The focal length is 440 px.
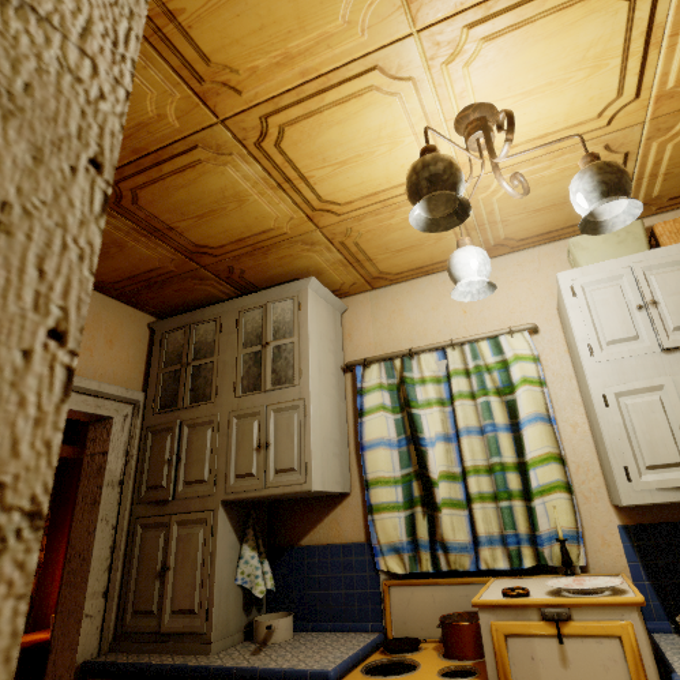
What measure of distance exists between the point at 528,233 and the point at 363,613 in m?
2.44

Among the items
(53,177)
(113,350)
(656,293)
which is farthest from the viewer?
(113,350)

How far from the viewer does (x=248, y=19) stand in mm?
1428

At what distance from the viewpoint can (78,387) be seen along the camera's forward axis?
9.09 feet

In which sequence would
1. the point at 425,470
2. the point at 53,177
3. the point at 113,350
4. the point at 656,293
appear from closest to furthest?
the point at 53,177, the point at 656,293, the point at 425,470, the point at 113,350

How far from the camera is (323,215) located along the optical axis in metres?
2.39

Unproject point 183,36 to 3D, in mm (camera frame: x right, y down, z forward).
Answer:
(-522, -1026, 1477)

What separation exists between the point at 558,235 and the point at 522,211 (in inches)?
16.0

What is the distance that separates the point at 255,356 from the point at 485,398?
57.2 inches

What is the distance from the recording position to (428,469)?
98.0 inches

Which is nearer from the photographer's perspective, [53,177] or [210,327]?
[53,177]

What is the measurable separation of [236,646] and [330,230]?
234cm

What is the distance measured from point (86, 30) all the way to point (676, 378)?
7.27 ft

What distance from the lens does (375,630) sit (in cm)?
244

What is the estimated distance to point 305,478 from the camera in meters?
2.42

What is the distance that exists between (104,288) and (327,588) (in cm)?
238

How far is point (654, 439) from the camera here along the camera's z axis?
5.75ft

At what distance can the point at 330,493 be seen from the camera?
273cm

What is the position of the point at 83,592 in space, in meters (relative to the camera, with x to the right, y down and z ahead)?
(-1.43, 1.41, 2.62)

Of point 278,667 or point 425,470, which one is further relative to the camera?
point 425,470

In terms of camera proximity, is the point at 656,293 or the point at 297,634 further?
the point at 297,634

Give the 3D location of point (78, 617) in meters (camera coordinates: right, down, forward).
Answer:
(-1.43, 1.53, 2.58)

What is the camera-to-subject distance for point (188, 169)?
6.71ft
